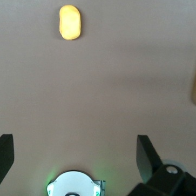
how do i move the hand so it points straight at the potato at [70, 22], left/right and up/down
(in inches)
Left: 1.6 inches, then up: 6.0 inches.
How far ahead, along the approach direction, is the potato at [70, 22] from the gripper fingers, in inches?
15.9 inches.
